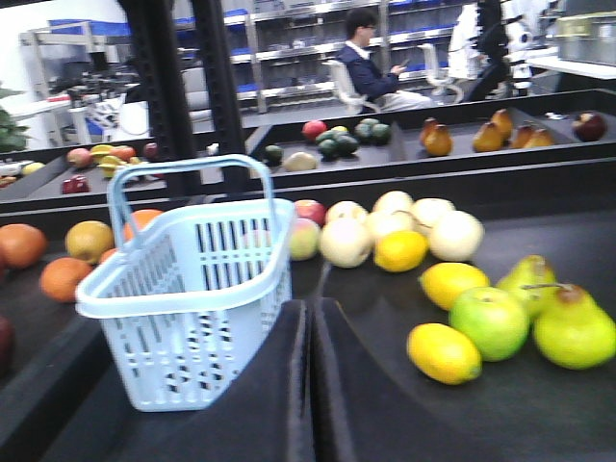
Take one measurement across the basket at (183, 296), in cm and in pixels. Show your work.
True span ≈ 26.4 cm
Endpoints: (178, 410), (190, 160)
Span in pixels = √((190 − 178)² + (410 − 160)²) = 250 px
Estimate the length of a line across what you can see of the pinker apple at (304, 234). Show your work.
True span ≈ 7.3 cm
Endpoints: (302, 260), (306, 219)
Span in pixels = √((306 − 302)² + (260 − 219)²) = 41 px
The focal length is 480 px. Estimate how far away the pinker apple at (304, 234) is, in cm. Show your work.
Depth = focal length × true span / span in pixels = 480 × 7.3 / 41 = 85.5 cm
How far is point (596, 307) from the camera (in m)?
0.49
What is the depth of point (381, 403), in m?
0.07
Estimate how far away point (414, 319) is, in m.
0.63
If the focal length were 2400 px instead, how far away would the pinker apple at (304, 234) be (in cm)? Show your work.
Depth = focal length × true span / span in pixels = 2400 × 7.3 / 41 = 427.3 cm
